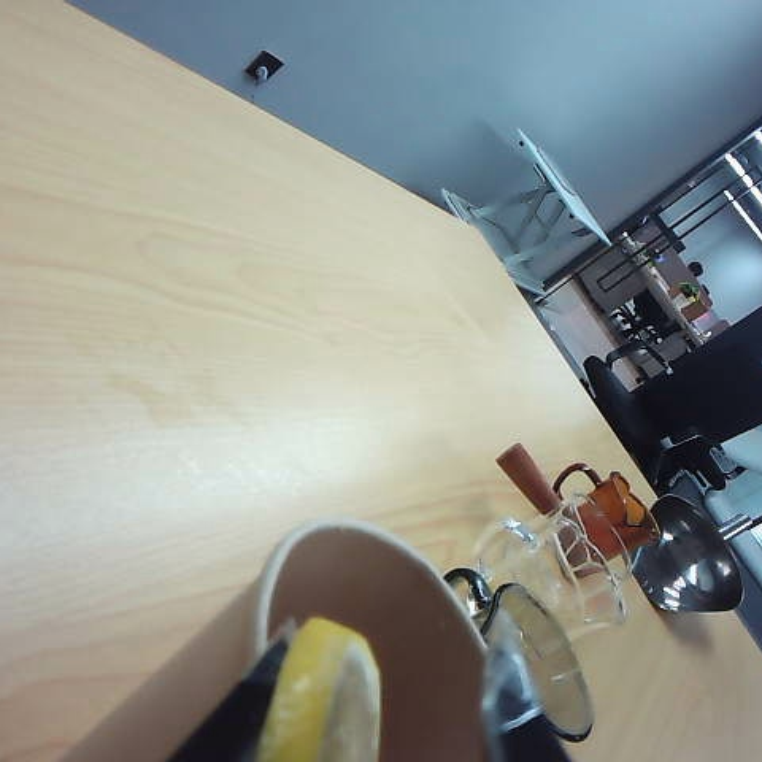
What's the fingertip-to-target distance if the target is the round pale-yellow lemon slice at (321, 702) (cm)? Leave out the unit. 1.3
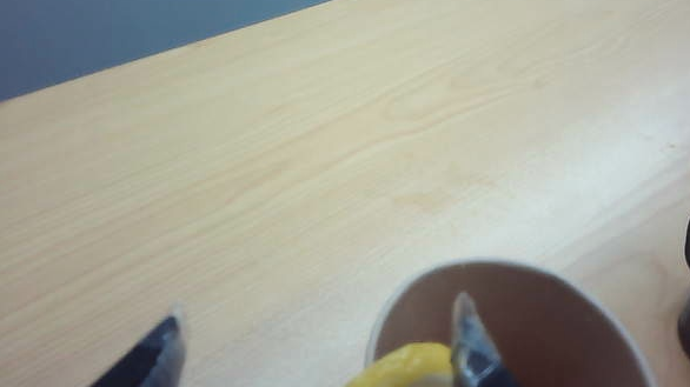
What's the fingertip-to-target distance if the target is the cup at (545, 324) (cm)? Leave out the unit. 10.2
